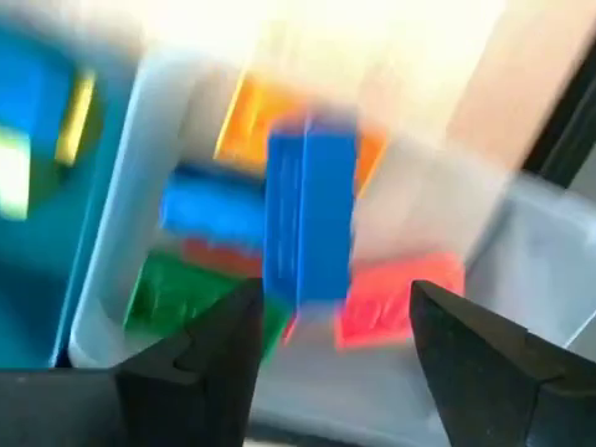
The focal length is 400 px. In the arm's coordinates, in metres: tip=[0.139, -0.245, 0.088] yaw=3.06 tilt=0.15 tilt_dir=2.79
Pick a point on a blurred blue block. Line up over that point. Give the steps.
Blurred blue block: pixel (309, 212)
Going straight down, the gripper lands at: (311, 259)
Gap right in the picture ≈ 0.000 m
Gap up in the picture ≈ 0.016 m
Picture right, in the arm's axes = (cos(yaw), sin(yaw)) = (cos(3.06), sin(3.06)) = (-0.997, 0.082)
Picture up, in the arm's axes = (-sin(yaw), cos(yaw)) = (-0.082, -0.997)
Move = gap right × picture right + gap up × picture up = 0.000 × (-0.997, 0.082) + 0.016 × (-0.082, -0.997) = (-0.001, -0.016) m
Goal = tip + move = (0.139, -0.245) + (-0.001, -0.016) = (0.138, -0.261) m
Distance to move = √((-0.001)² + (-0.016)²) = 0.016 m
Already lined up (within 0.02 m)? 0.016 < 0.02, so yes
